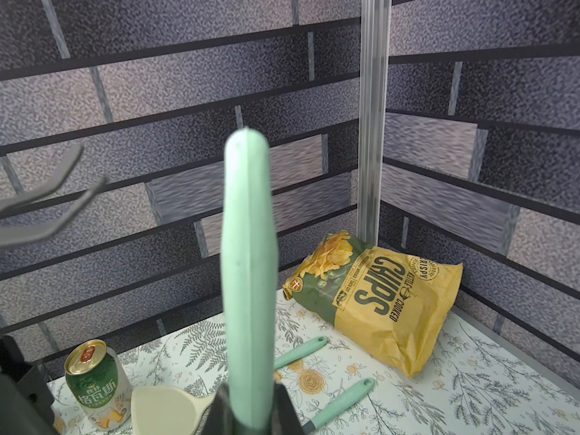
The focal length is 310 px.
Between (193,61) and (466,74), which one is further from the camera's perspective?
(466,74)

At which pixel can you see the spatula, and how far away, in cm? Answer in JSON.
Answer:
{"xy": [248, 234], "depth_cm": 5.5}

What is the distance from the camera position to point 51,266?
1.490ft

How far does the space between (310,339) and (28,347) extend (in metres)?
0.501

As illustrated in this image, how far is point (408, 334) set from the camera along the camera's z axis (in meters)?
0.481

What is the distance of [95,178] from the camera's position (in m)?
0.447

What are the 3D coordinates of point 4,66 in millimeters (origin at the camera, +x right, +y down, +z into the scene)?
(-369, -183, 352)

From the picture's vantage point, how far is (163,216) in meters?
0.522

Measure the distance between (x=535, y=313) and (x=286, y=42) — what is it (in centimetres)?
54.8

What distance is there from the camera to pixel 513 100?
0.456 metres

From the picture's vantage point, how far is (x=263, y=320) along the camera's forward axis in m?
0.062

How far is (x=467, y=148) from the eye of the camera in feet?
1.725

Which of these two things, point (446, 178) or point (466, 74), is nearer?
point (466, 74)

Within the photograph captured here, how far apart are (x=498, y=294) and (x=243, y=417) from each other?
0.585 meters

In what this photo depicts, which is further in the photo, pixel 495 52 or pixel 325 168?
pixel 325 168

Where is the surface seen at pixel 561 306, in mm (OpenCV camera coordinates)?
(362, 113, 470)

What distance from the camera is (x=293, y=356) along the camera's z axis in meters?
0.497

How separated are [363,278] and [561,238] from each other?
251 millimetres
